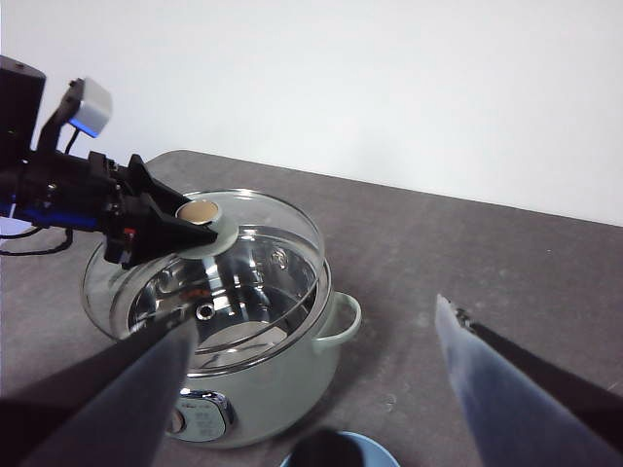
Operator: What move in the gripper's own frame would carry the fingertips to the open steamer located at (x=281, y=388)? (Use absent if it's out of view.)
Robot: 3.5cm left, then 21.7cm down, then 21.9cm forward.
